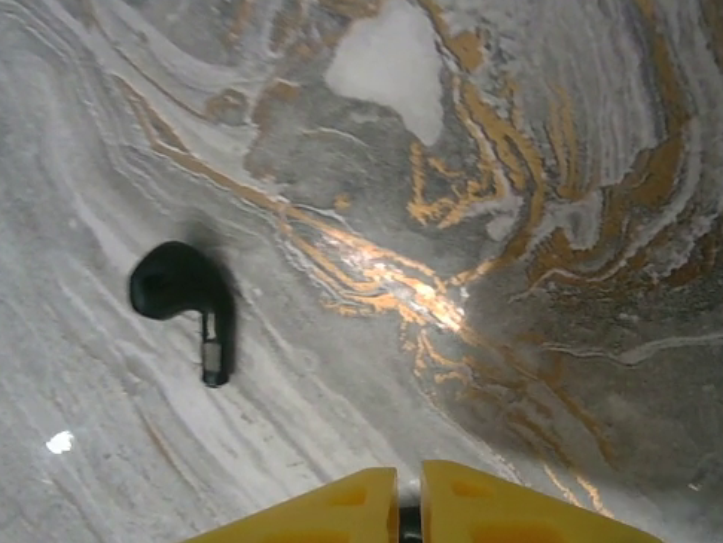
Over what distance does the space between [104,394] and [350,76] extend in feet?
0.364

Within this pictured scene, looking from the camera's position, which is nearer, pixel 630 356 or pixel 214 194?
pixel 630 356

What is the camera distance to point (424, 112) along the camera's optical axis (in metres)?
0.088

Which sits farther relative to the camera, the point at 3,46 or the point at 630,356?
the point at 3,46

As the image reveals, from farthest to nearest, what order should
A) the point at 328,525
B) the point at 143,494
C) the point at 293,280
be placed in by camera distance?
the point at 143,494 > the point at 293,280 > the point at 328,525

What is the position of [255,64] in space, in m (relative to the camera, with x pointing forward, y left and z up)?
(0.101, 0.018, 0.035)

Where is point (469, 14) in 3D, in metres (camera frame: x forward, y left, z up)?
(0.080, -0.015, 0.036)

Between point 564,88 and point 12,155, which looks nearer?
point 564,88

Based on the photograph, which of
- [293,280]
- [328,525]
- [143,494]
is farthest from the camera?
[143,494]

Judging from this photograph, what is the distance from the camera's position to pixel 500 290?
91 mm

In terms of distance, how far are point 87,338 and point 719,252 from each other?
142 mm

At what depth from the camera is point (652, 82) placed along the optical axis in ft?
0.235

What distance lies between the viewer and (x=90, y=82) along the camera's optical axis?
0.399 ft

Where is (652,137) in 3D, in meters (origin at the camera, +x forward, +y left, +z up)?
(0.074, -0.038, 0.018)

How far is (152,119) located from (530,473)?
0.097m

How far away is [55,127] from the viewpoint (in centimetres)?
13.1

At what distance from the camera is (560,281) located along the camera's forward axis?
0.086 meters

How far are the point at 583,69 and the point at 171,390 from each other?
0.375 feet

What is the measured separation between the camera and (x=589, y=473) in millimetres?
94

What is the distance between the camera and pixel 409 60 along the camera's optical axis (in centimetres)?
8.7

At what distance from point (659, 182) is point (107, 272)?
118 millimetres

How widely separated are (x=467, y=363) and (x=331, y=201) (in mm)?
37

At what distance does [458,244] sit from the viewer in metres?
0.092
